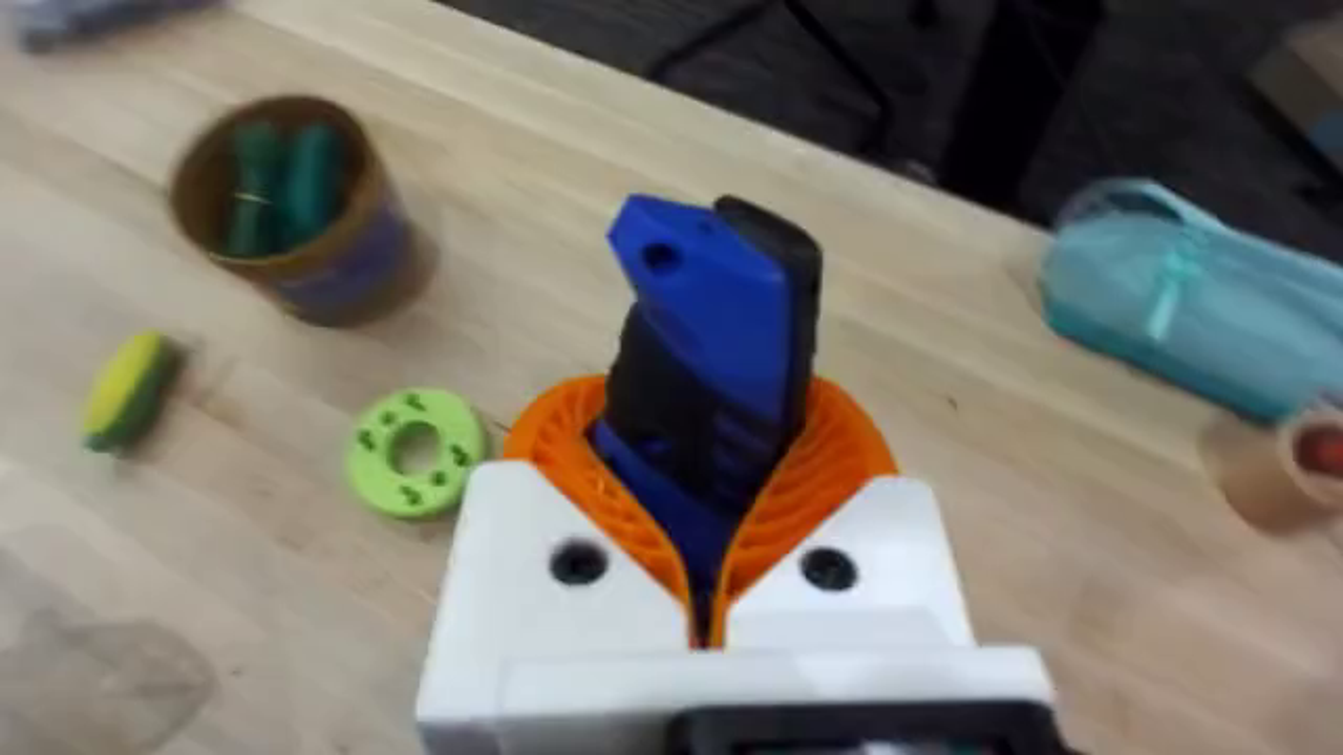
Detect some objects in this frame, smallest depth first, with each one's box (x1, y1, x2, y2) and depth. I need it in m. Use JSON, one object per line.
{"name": "brown cardboard tube", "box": [1215, 407, 1343, 535], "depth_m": 0.472}
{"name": "light blue pouch", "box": [1041, 178, 1343, 422], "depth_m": 0.503}
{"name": "green plastic ring", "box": [346, 388, 487, 518], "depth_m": 0.517}
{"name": "yellow and green corn toy", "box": [84, 331, 180, 453], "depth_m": 0.531}
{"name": "brown cup", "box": [170, 94, 418, 325], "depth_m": 0.540}

